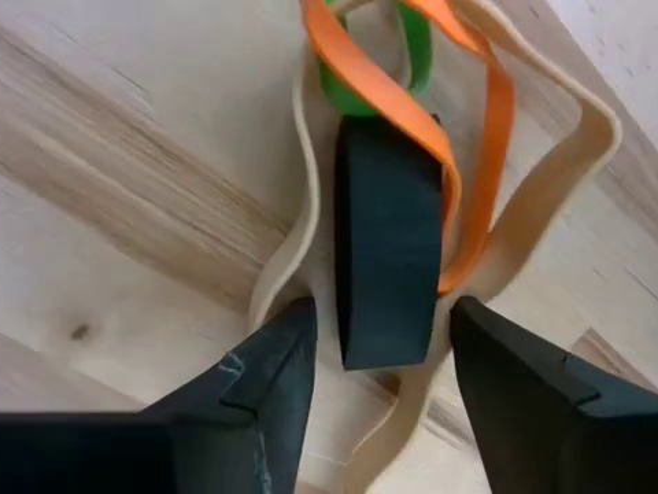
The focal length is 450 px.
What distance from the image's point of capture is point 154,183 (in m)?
0.096

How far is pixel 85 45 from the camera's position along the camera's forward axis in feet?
0.280

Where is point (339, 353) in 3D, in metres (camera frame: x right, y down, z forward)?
(0.003, 0.028, 0.116)

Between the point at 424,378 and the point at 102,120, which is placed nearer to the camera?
the point at 102,120

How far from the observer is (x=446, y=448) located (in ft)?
0.437

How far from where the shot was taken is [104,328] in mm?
106

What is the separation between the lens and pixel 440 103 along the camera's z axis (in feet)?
0.320

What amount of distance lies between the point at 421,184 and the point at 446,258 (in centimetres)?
2.5

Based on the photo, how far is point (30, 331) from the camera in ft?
0.339

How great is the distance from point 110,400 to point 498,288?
99 millimetres

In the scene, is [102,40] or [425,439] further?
[425,439]

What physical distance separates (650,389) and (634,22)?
0.110 metres

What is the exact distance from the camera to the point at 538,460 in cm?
6.7

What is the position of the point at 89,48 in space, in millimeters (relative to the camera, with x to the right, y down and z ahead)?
(-45, -38, 86)

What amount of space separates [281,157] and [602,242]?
0.088 m

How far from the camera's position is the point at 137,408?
0.374 ft

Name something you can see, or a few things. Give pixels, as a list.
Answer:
- wide black band (385, 254)
- tan band (572, 179)
- green band (344, 96)
- orange band (498, 124)
